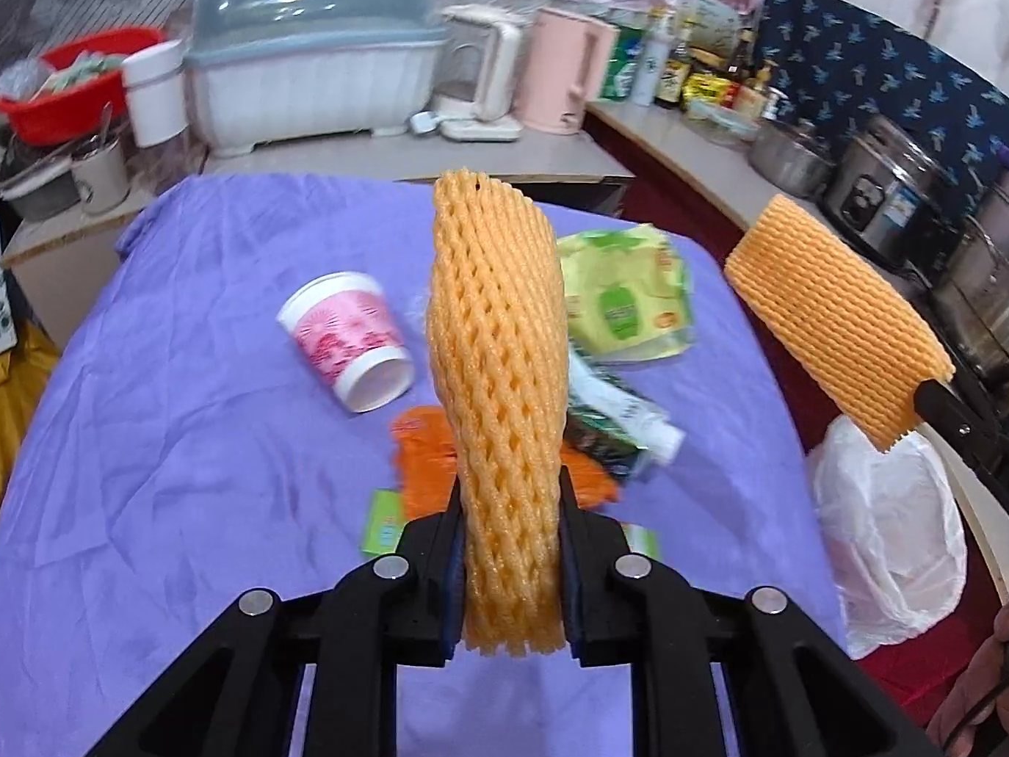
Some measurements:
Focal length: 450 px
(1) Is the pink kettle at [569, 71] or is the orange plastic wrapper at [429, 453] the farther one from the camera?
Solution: the pink kettle
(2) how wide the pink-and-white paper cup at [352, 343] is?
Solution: 6.3cm
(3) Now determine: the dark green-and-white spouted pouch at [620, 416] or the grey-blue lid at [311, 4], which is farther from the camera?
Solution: the grey-blue lid
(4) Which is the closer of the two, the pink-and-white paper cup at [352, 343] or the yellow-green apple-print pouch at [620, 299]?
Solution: the pink-and-white paper cup
